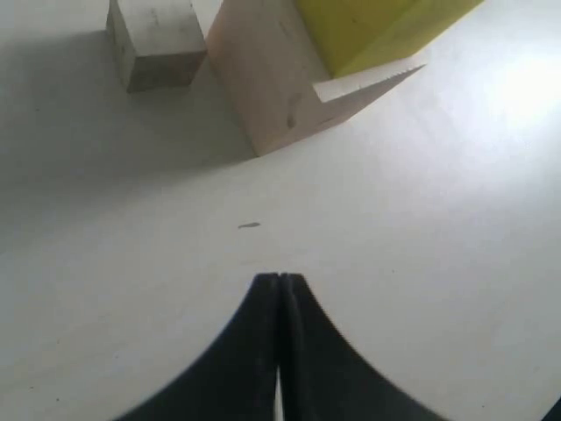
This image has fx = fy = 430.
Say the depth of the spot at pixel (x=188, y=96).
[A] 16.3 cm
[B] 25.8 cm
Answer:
[B]
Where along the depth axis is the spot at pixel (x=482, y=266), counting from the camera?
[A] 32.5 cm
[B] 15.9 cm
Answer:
[A]
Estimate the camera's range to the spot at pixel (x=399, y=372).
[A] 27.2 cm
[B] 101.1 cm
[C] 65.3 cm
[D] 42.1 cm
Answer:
[A]
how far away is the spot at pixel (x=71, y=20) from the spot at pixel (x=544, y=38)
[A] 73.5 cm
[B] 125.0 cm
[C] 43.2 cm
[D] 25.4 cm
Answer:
[C]
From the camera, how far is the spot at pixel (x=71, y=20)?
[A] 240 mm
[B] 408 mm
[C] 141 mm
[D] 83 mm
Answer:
[A]
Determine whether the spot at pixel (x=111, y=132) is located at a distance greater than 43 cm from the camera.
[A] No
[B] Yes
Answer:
[A]
